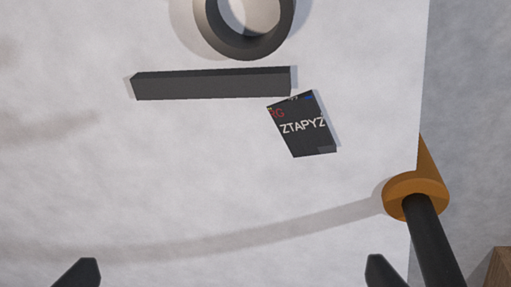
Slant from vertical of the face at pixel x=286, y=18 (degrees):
90
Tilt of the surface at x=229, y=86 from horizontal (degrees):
0
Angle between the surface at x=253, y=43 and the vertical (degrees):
0
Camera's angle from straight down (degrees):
36
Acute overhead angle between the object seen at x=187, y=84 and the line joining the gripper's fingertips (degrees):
6
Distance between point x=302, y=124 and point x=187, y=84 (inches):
6
